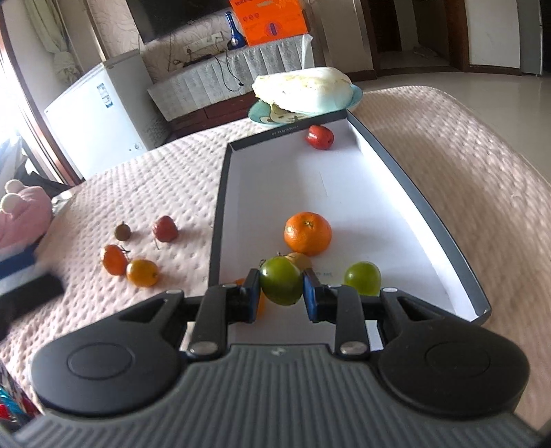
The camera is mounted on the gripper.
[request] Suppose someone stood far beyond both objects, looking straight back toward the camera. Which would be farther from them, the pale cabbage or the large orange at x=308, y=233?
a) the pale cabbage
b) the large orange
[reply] b) the large orange
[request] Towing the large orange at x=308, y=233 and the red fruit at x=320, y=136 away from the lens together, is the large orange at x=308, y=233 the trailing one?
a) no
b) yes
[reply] b) yes
